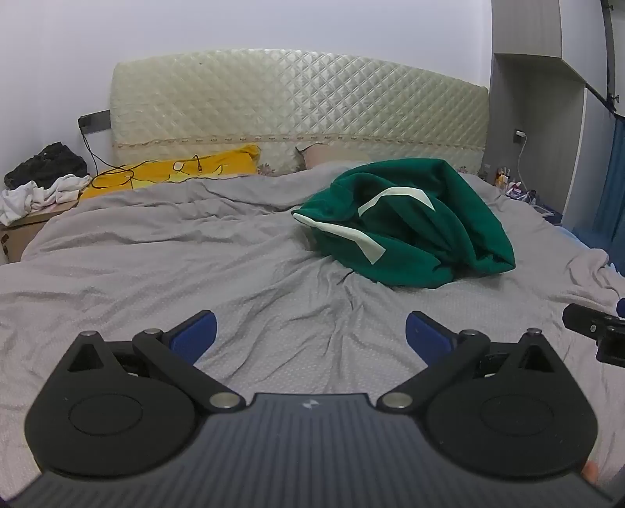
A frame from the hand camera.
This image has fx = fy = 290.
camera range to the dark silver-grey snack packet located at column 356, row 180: No dark silver-grey snack packet visible
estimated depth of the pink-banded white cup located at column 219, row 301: Not in this picture
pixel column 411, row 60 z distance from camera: 45 in
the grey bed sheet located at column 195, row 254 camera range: 22 in
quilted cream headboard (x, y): column 297, row 113
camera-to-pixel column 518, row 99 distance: 50 in
